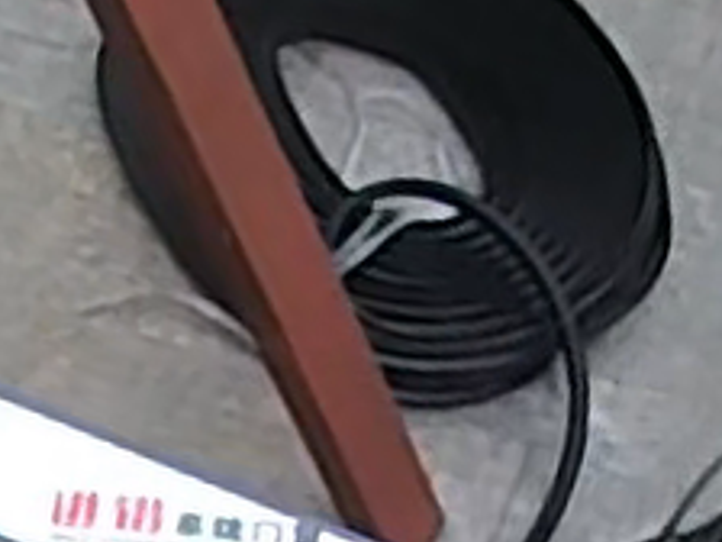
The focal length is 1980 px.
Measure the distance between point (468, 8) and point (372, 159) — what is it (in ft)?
0.61

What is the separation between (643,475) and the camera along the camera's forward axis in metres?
1.78

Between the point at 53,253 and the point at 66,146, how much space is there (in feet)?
0.45

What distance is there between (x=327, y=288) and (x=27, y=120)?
22.15 inches

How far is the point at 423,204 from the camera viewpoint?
1821mm

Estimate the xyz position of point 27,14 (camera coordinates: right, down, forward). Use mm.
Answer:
(-348, -268, 2048)

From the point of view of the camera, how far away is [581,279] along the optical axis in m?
1.88

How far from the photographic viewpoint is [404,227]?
1.82 meters

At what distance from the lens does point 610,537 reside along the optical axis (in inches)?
68.27

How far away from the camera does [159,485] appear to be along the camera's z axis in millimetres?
344

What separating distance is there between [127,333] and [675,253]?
54.0 cm

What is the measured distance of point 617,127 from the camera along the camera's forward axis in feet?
6.26

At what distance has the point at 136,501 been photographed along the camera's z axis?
1.124 ft

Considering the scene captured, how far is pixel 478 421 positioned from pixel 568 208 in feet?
0.76

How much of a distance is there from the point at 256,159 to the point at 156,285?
44.8cm

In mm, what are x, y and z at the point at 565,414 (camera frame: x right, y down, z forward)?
(179, 127, 1776)

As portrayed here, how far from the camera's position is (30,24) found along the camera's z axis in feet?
6.70

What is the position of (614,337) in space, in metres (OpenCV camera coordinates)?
(0.233, 0.061, 1.876)
